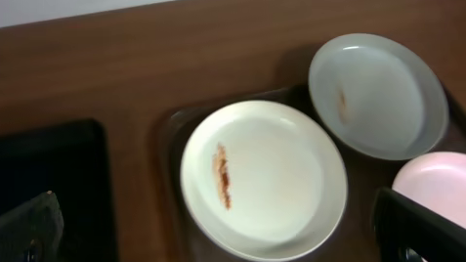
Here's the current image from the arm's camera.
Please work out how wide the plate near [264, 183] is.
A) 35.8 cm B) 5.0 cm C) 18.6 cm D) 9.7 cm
C
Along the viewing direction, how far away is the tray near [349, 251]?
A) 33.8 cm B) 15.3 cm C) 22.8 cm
A
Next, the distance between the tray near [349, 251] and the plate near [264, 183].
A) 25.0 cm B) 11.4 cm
B
